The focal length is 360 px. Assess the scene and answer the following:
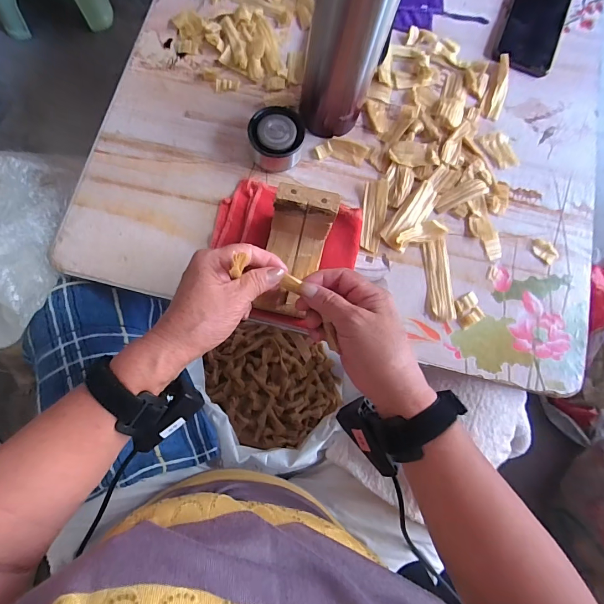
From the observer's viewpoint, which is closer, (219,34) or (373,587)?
(373,587)

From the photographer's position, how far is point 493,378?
1.356 ft

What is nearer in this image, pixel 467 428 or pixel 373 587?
pixel 373 587

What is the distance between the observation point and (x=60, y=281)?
0.39 meters

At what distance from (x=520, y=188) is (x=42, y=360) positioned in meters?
0.60

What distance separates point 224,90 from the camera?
1.546ft

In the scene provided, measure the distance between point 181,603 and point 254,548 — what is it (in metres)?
0.07

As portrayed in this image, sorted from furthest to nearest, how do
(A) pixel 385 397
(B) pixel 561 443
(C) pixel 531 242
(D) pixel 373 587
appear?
(B) pixel 561 443
(C) pixel 531 242
(A) pixel 385 397
(D) pixel 373 587

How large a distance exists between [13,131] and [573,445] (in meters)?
1.62

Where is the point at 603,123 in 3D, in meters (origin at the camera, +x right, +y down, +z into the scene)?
(0.871, -0.517, 1.194)

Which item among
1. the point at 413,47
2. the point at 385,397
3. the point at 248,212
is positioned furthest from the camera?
the point at 413,47

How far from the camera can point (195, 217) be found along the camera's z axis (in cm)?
41.8

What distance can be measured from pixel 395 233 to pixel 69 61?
1.25 m

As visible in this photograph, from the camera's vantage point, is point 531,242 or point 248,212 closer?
point 248,212

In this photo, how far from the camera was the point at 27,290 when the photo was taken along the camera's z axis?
343mm

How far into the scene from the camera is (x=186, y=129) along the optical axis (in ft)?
1.48

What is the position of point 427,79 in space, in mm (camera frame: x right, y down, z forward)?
(155, -284, 501)

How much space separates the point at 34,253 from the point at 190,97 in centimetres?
27.1

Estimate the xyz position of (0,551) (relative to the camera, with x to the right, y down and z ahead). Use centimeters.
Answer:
(-19.4, 16.0, 20.6)

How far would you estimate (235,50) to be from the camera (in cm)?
48.0

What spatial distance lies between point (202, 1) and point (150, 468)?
2.004ft

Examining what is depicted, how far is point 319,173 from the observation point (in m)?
0.46

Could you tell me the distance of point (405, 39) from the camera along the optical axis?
0.53m
